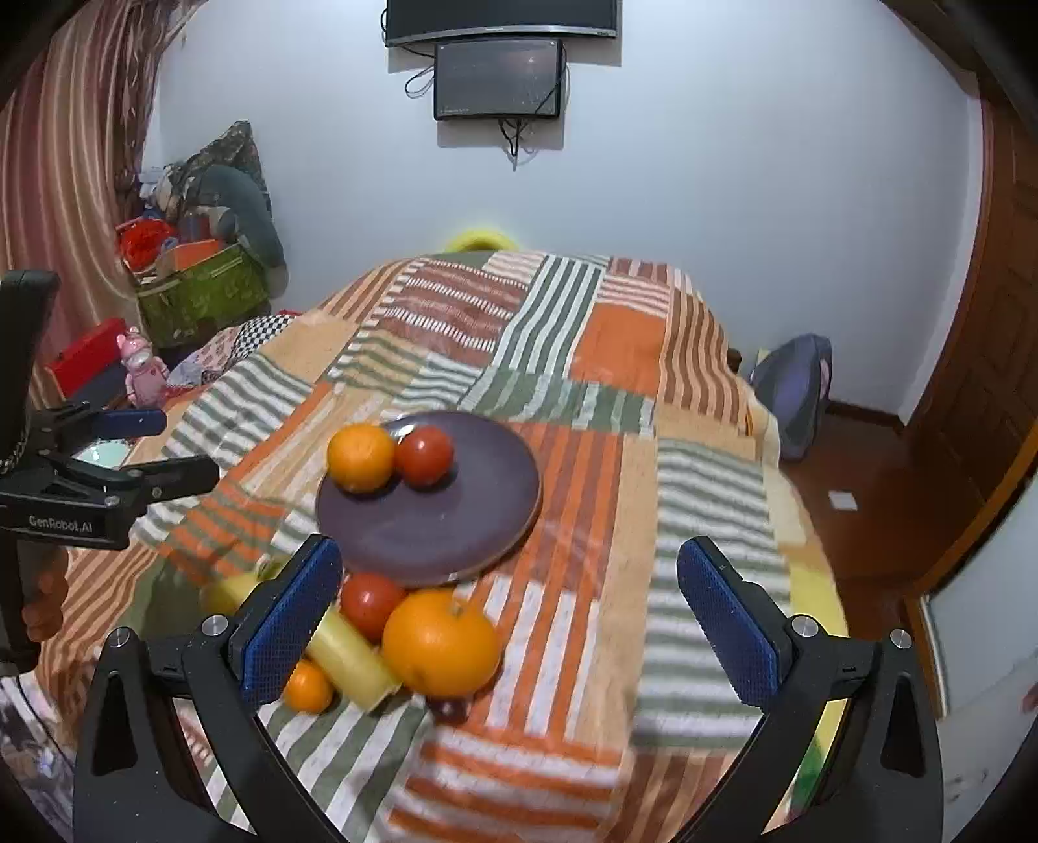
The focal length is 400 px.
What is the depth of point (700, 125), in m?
0.88
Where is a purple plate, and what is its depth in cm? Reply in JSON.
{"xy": [453, 519], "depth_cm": 31.7}
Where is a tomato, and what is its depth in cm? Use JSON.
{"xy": [424, 456], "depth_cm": 32.3}
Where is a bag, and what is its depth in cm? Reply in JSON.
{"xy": [795, 390], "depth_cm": 110.7}
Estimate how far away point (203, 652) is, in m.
0.05
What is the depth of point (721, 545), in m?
0.28
